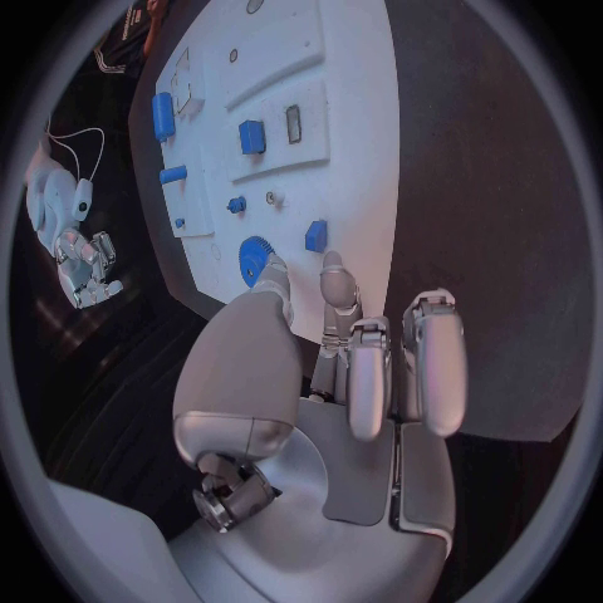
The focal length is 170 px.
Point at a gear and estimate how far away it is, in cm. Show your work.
Pixel: (258, 260)
Edge pixels: (241, 275), (263, 239)
Size in the image = sqrt((263 - 241)**2 + (275 - 239)**2) = 42 px
Real size ~ 4.7 cm
Distance = focal length * real size / size in the image = 170 * 4.7 / 42 = 19.0 cm
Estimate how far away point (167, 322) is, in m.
0.85
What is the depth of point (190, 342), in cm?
70.8
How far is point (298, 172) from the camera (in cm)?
13.5
